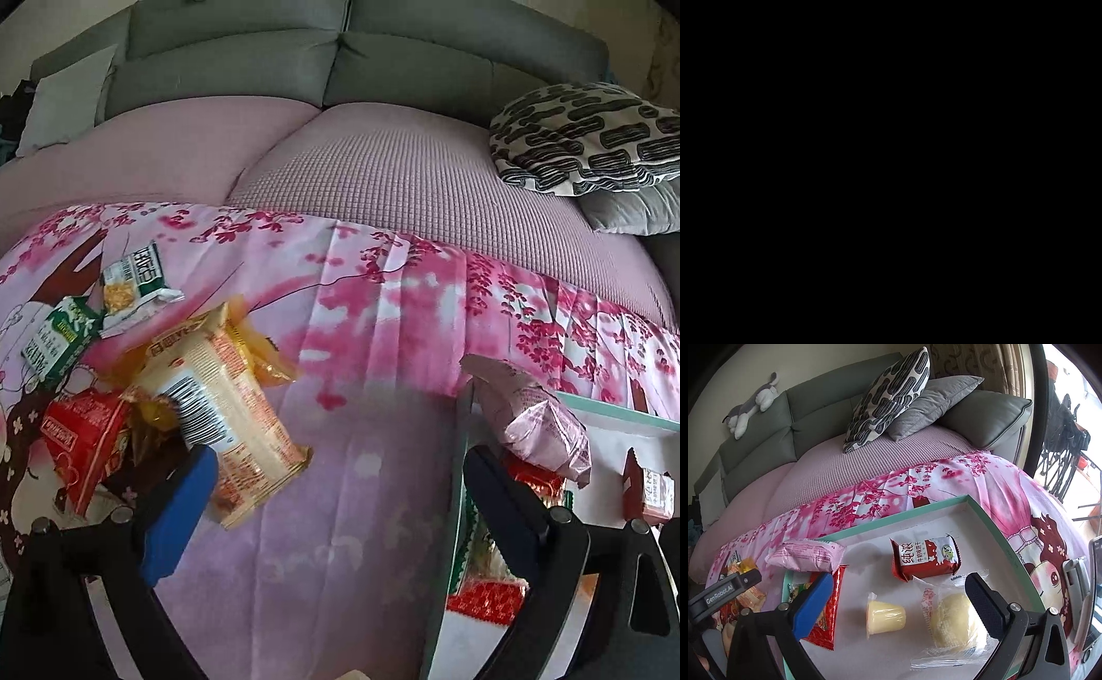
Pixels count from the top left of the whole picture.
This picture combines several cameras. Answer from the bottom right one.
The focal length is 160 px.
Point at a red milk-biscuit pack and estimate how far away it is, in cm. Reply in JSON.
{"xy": [926, 561], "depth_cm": 16.7}
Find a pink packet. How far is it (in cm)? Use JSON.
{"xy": [807, 559], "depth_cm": 17.2}
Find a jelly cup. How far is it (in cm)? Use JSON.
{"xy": [886, 615], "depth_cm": 12.8}
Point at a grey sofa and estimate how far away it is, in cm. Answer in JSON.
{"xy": [817, 419], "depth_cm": 66.3}
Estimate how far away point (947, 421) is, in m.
0.456
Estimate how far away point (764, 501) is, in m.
0.480
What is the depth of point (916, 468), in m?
0.336
